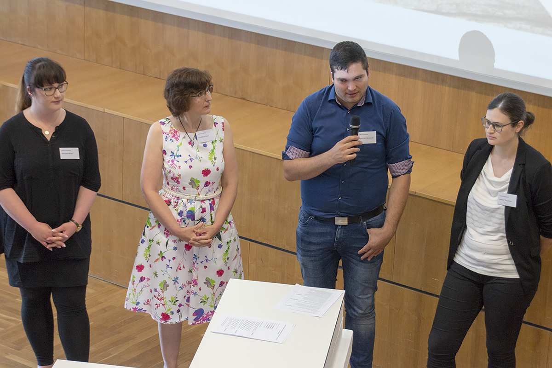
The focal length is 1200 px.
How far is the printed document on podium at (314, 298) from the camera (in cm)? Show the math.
Opposite edges: (275, 308), (344, 291)
True size ≈ 24.8 cm
Size in the image = √((344 − 275)² + (308 − 291)²) = 71 px
Distance = focal length × true size ÷ size in the image = 1200 × 24.8 ÷ 71 = 419.2 cm
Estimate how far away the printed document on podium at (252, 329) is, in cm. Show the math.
Opposite edges: (219, 322), (288, 333)
True size ≈ 22.8 cm
Size in the image = √((288 − 219)² + (333 − 322)²) = 70 px
Distance = focal length × true size ÷ size in the image = 1200 × 22.8 ÷ 70 = 390.9 cm
